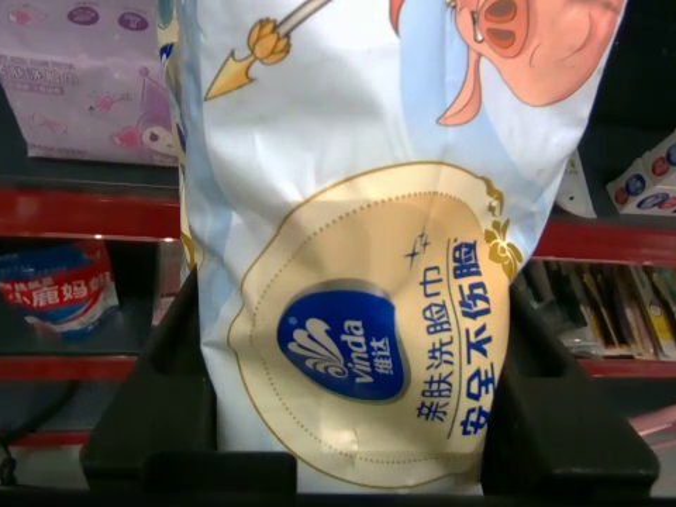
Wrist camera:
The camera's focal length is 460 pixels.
In camera coordinates, the spot at pixel [72, 249] has a depth of 57 cm.
The spot at pixel [107, 340] and the spot at pixel [571, 213] sit about 64 cm from each other.
Weighing the spot at pixel [107, 340] against the spot at pixel [96, 164] for camera distance, the nearer is the spot at pixel [96, 164].
Judging by eye, the spot at pixel [571, 213] is 42 cm from the camera.
